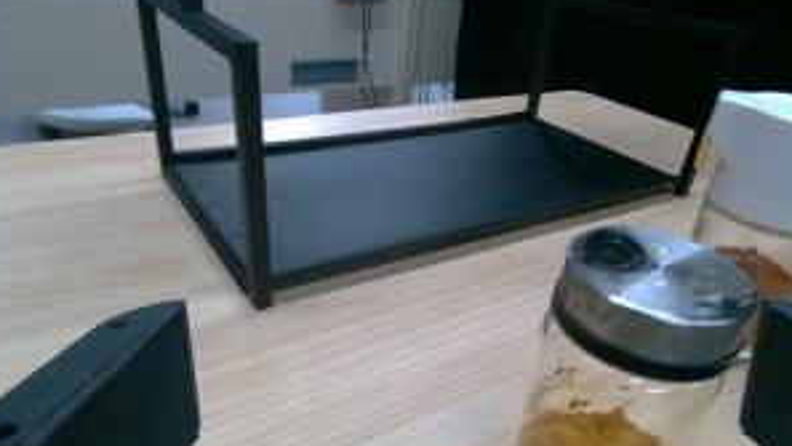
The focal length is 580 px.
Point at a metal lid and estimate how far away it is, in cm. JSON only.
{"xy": [654, 297], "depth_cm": 17.6}
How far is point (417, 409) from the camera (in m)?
0.290
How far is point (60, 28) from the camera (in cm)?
138.6
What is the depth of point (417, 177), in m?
0.524
